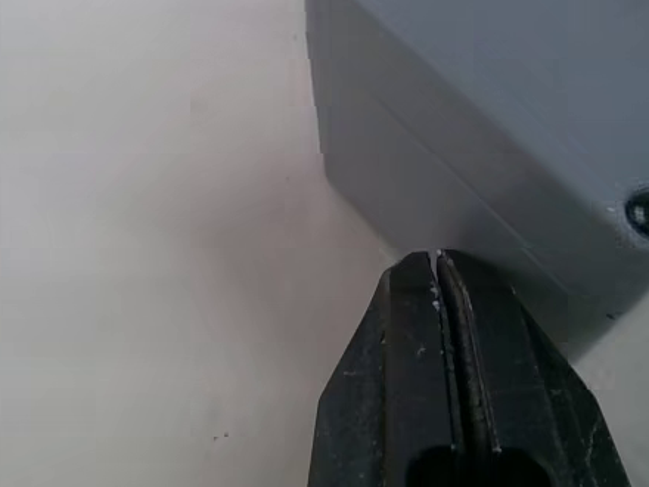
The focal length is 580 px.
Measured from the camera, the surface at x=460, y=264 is 86 millimetres away.
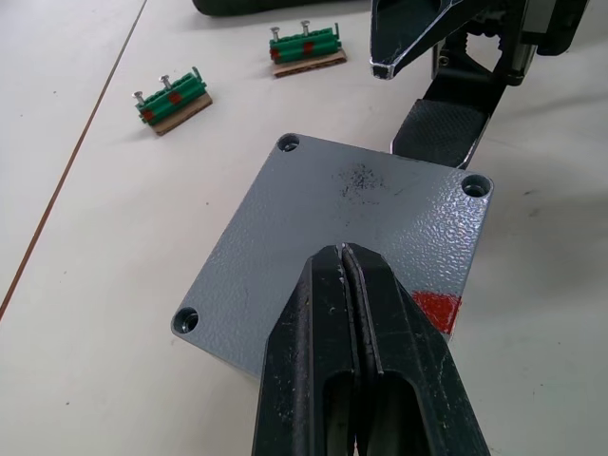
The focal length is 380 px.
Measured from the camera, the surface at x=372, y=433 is 62 millimetres away.
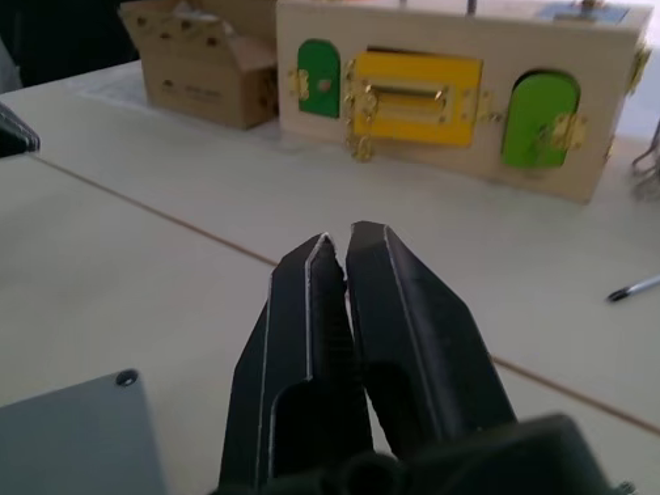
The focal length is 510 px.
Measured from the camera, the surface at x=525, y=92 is 380 millimetres away.
